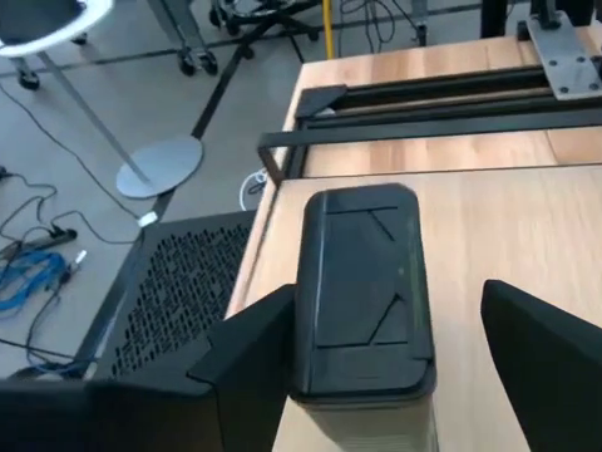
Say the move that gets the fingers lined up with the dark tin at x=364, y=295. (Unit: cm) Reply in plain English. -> To aim the arm at the dark tin, jog it 0.9 cm to the left and 1.2 cm up.
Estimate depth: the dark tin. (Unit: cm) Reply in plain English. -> The estimated depth of the dark tin from the camera is 8.8 cm.
